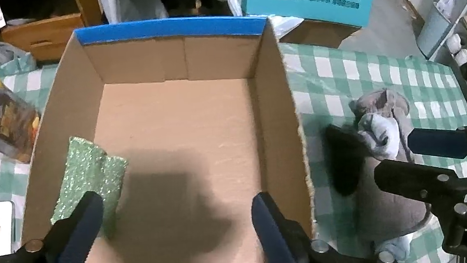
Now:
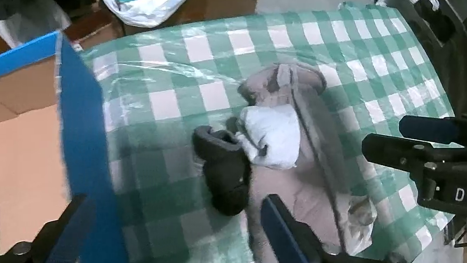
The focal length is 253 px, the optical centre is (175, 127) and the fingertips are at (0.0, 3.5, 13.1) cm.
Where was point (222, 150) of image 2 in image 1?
[356, 139]
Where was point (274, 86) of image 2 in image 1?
[381, 104]
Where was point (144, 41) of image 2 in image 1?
[286, 50]
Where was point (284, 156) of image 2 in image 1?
[393, 148]
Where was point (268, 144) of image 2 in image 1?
[388, 137]
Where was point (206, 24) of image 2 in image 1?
[329, 50]
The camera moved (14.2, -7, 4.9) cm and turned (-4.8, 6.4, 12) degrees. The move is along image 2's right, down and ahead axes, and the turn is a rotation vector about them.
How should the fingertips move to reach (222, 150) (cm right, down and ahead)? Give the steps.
In image 1: (356, 139)
Lens distortion: too large to triangulate
Estimated depth ≈ 22.6 cm
Right of the camera = (x − centre x) × depth ÷ focal length = (222 − 175) × 22.6 ÷ 253 = 4.2 cm
Down from the camera = (y − centre y) × depth ÷ focal length = (150 − 127) × 22.6 ÷ 253 = 2.1 cm
From the fingertips = (right, down, depth) − fingertips = (4.2, 2.1, 22.6) − (0.0, 3.5, 13.1) = (4.2, -1.4, 9.5) cm
Is that point where the fingertips would close? no
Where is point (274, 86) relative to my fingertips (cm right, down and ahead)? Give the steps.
In image 1: (381, 104)
Lens distortion: too large to triangulate
Estimated depth ≈ 24.2 cm
Right of the camera ≈ 10.1 cm
Down from the camera ≈ -4.2 cm
From the fingertips = (right, down, depth) − fingertips = (10.1, -4.2, 24.2) − (0.0, 3.5, 13.1) = (10.1, -7.7, 11.1) cm
Is that point where the fingertips would close? no
